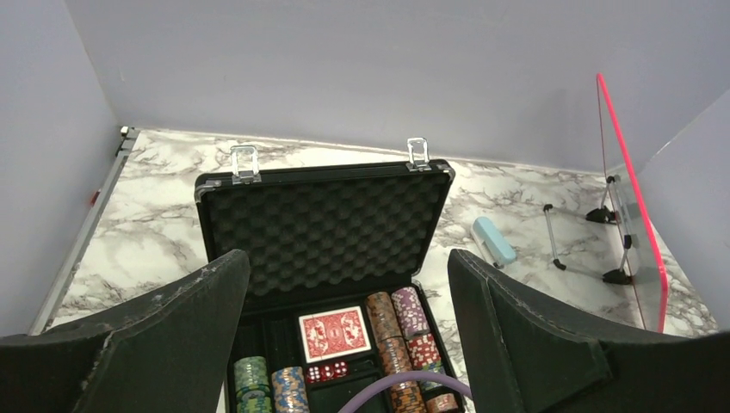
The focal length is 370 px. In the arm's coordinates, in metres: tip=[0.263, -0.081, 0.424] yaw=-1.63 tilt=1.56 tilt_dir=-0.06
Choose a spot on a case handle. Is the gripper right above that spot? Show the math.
Case handle: pixel (244, 176)
Going straight down, the gripper lands: below the picture
Gap right in the picture ~ -0.085 m
Gap up in the picture ~ 0.188 m
Picture right, in the arm's axes = (cos(yaw), sin(yaw)) = (cos(-1.63), sin(-1.63)) = (-0.059, -0.998)
Picture up, in the arm's axes = (-sin(yaw), cos(yaw)) = (0.998, -0.059)
Move = gap right * picture right + gap up * picture up = -0.085 * (-0.059, -0.998) + 0.188 * (0.998, -0.059) = (0.193, 0.074) m
Target = tip + move = (0.263, -0.081) + (0.193, 0.074) = (0.456, -0.007) m
Length of the move = sqrt(0.193**2 + 0.074**2) = 0.207 m
Lined up (within 0.02 m)? 0.207 >= 0.02, so no
